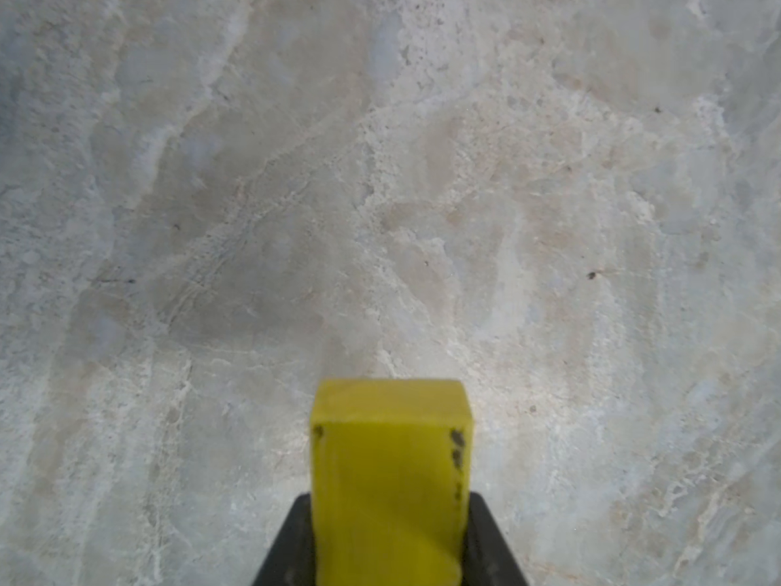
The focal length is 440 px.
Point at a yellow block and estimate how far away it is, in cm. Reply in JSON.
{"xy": [392, 430], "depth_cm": 7.5}
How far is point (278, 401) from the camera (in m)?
0.150
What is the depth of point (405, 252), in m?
0.150
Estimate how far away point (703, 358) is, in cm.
17.9
